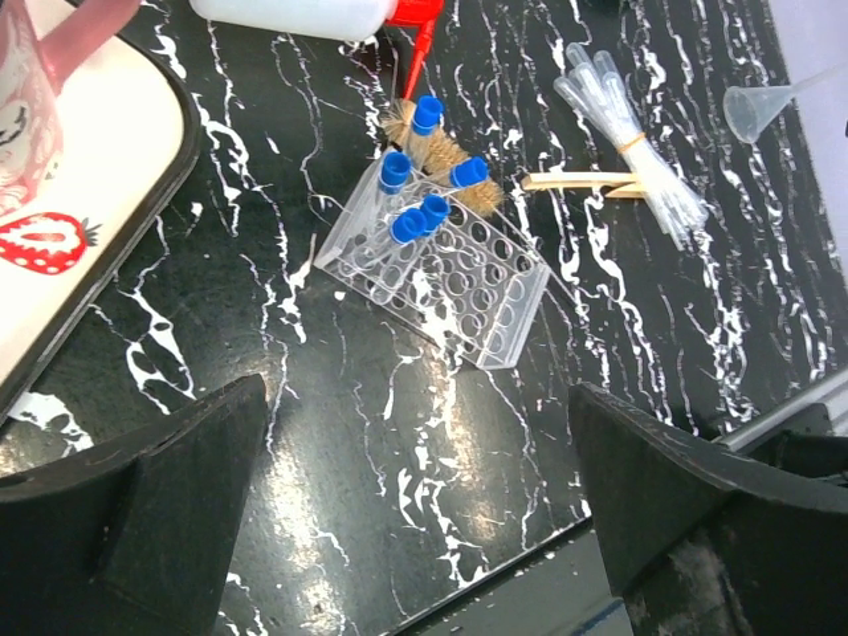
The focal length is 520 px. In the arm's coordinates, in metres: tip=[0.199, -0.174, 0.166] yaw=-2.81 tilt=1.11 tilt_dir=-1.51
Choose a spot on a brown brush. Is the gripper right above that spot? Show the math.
Brown brush: at (484, 198)
Going straight down, the gripper lands at: (284, 400)
Offset right in the image ≈ 0.121 m
Offset up in the image ≈ 0.137 m
Image right, in the arm's axes = (cos(yaw), sin(yaw)) = (cos(-2.81), sin(-2.81)) = (-0.946, -0.326)
Image up, in the arm's axes = (-sin(yaw), cos(yaw)) = (0.326, -0.946)
Move = offset right × image right + offset up × image up = 0.121 × (-0.946, -0.326) + 0.137 × (0.326, -0.946) = (-0.070, -0.169) m
Target = tip + move = (0.199, -0.174) + (-0.070, -0.169) = (0.129, -0.343) m
Distance to move = √((-0.070)² + (-0.169)²) = 0.183 m
Lined up (within 0.02 m)? 0.183 ≥ 0.02, so no
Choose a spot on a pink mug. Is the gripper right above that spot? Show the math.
Pink mug: at (36, 66)
Going straight down, the gripper lands at: (284, 400)
Offset right in the image ≈ -0.114 m
Offset up in the image ≈ 0.114 m
Image right, in the arm's axes = (cos(yaw), sin(yaw)) = (cos(-2.81), sin(-2.81)) = (-0.946, -0.326)
Image up, in the arm's axes = (-sin(yaw), cos(yaw)) = (0.326, -0.946)
Move = offset right × image right + offset up × image up = -0.114 × (-0.946, -0.326) + 0.114 × (0.326, -0.946) = (0.145, -0.071) m
Target = tip + move = (0.199, -0.174) + (0.145, -0.071) = (0.344, -0.245) m
Distance to move = √(0.145² + (-0.071)²) = 0.161 m
Lined up (within 0.02 m)? 0.161 ≥ 0.02, so no
